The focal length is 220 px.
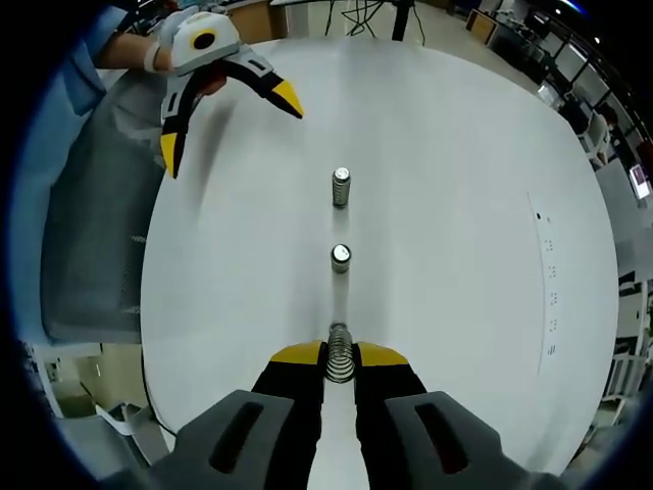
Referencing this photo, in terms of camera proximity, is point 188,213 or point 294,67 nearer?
point 188,213

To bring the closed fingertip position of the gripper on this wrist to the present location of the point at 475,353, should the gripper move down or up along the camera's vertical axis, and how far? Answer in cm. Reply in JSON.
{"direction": "down", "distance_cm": 5.6}

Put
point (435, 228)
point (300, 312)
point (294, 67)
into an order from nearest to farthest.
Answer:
point (300, 312) → point (435, 228) → point (294, 67)

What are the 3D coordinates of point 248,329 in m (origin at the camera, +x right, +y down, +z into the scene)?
(-0.086, 0.079, 0.193)

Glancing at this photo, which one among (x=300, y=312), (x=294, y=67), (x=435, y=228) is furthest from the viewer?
(x=294, y=67)

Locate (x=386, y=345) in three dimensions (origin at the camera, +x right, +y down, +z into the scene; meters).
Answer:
(0.049, 0.093, 0.190)

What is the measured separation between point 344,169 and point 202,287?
18.8 cm

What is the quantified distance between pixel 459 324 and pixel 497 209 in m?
0.159

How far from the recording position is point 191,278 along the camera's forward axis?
0.203 metres

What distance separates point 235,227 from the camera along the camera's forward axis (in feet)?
0.710

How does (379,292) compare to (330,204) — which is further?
(330,204)

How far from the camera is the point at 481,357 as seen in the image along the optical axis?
0.183 metres

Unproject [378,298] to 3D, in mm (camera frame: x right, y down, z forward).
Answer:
(41, 47, 201)

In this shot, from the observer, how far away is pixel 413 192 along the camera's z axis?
22.7 cm

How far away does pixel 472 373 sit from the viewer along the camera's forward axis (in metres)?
0.179

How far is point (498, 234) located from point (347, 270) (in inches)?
7.84

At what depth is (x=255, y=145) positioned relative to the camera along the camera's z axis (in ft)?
0.793

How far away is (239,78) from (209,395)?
1.211 ft

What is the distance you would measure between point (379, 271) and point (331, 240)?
0.183 feet

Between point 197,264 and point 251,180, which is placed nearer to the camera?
point 197,264

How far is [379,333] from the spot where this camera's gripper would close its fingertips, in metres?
0.080

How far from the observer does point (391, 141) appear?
24.4 cm

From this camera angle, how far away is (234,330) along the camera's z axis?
19.2cm

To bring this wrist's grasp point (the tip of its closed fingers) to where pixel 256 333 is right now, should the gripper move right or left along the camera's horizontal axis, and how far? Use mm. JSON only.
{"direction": "left", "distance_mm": 81}

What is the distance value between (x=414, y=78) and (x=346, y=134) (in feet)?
0.721

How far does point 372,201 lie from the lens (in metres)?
0.223

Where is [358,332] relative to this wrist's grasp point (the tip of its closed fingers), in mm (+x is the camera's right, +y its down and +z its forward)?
(18, 16, 67)
